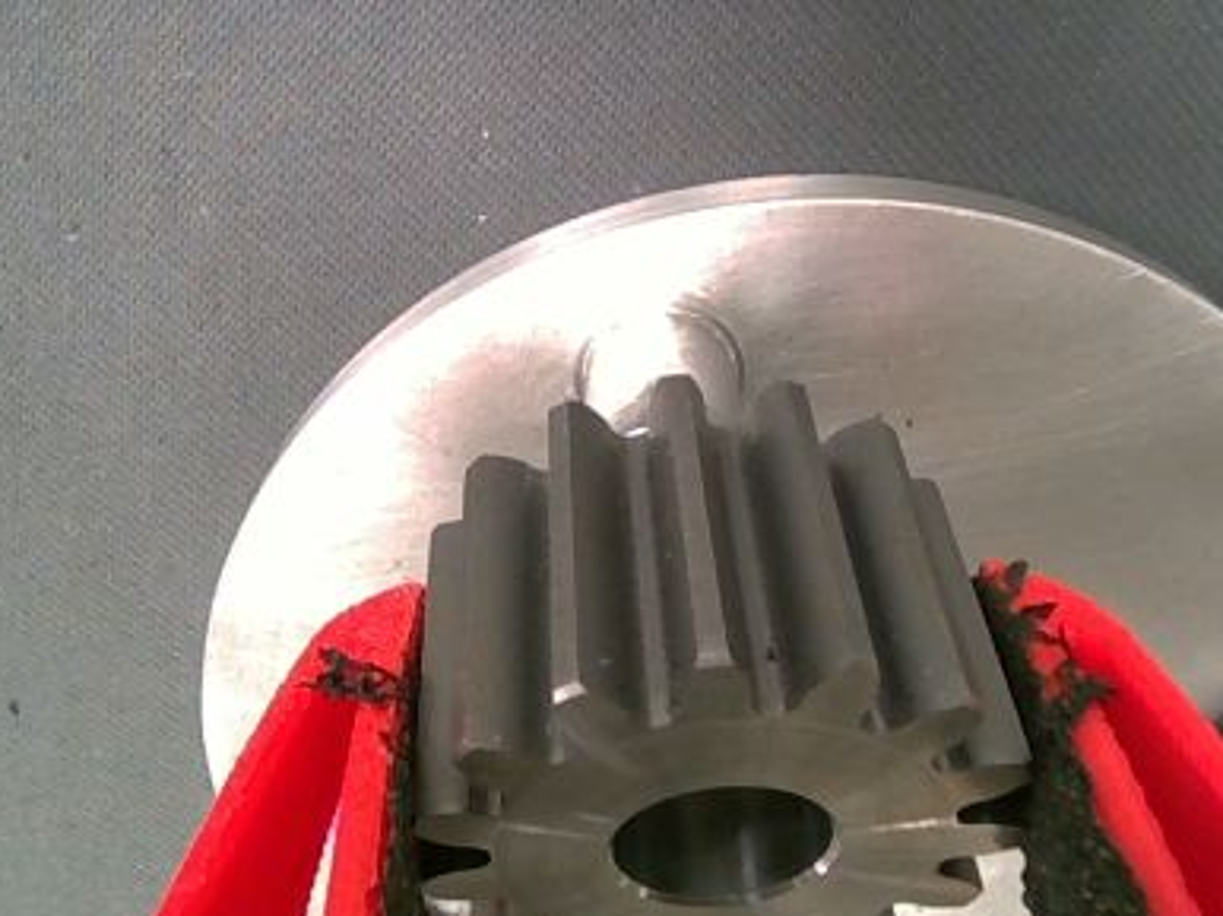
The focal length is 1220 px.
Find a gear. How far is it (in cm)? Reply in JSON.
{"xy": [720, 717], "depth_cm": 7.5}
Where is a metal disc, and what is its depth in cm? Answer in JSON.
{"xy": [1113, 438], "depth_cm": 12.3}
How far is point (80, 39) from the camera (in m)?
0.121
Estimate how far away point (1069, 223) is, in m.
0.116
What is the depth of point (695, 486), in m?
0.082
